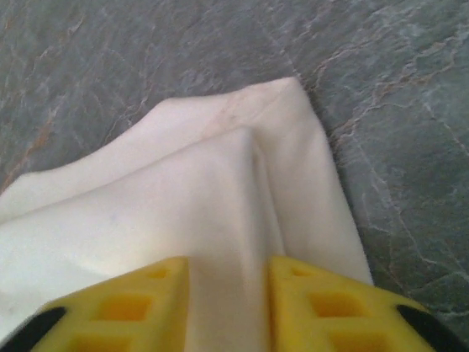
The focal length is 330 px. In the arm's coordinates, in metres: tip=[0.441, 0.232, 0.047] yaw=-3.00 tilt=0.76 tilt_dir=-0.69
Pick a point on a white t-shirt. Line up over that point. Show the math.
White t-shirt: at (209, 201)
Spot straight below the gripper: (230, 270)
Gap right in the image: about -0.006 m
Gap up in the image: about 0.019 m
Image right, in the arm's axes = (cos(yaw), sin(yaw)) = (cos(-3.00), sin(-3.00)) = (-0.990, -0.141)
Image up, in the arm's axes = (-sin(yaw), cos(yaw)) = (0.141, -0.990)
Move = gap right * image right + gap up * image up = -0.006 * (-0.990, -0.141) + 0.019 * (0.141, -0.990) = (0.009, -0.018) m
Target = tip + move = (0.441, 0.232) + (0.009, -0.018) = (0.450, 0.214) m
Distance to move = sqrt(0.009^2 + (-0.018)^2) = 0.02012 m
Lined up already (within 0.02 m)? 0.02012 >= 0.02, so no
